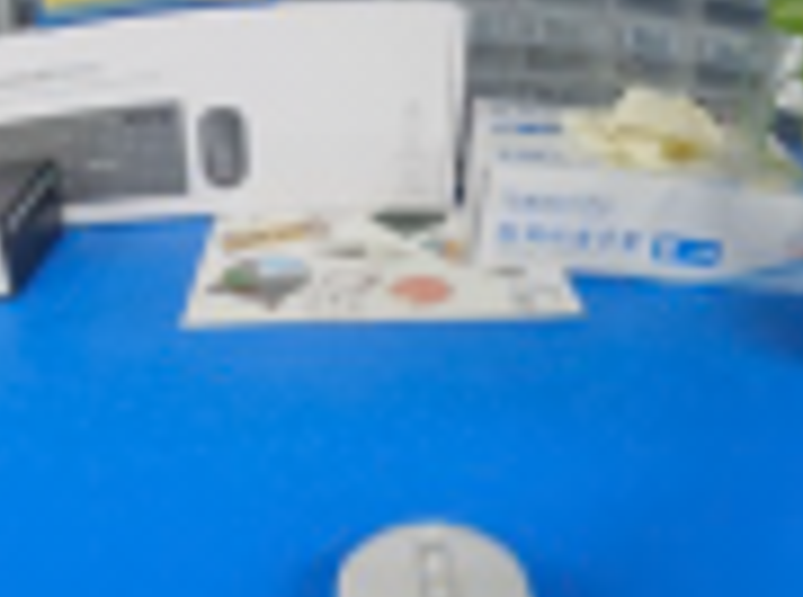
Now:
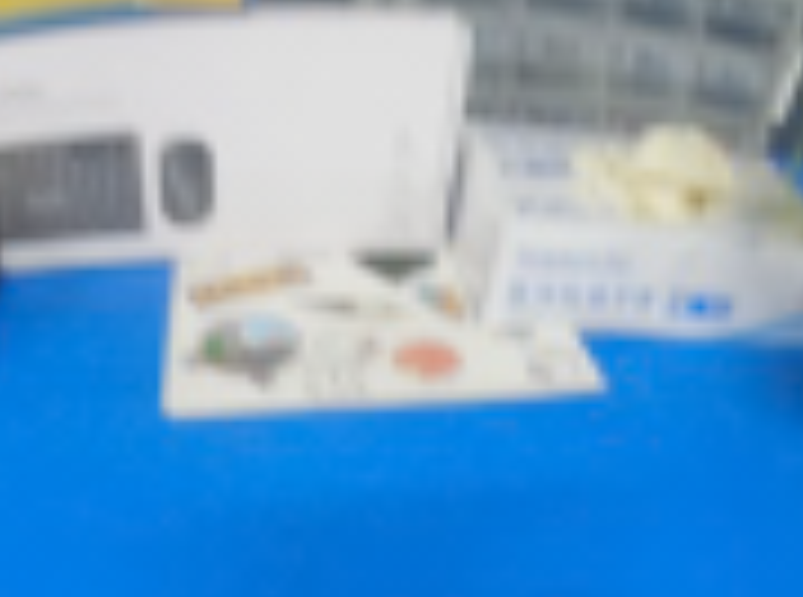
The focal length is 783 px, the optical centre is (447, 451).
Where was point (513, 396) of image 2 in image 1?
[498, 322]
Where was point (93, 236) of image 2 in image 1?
[145, 196]
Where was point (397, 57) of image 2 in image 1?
[402, 36]
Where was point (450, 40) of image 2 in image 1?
[449, 18]
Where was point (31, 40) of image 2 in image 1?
[91, 24]
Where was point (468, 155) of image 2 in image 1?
[472, 124]
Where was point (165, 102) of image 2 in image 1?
[203, 78]
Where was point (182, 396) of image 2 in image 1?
[199, 314]
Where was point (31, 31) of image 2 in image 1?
[90, 19]
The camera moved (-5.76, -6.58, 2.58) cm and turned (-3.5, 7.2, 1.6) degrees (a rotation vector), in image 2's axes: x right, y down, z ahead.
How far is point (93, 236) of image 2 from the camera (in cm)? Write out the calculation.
Same point in image 1: (145, 196)
Lens distortion: too large to triangulate
Depth ≈ 39.4 cm
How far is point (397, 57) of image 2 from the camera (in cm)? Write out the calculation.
Same point in image 1: (402, 36)
Lens distortion: too large to triangulate
Depth ≈ 35.9 cm
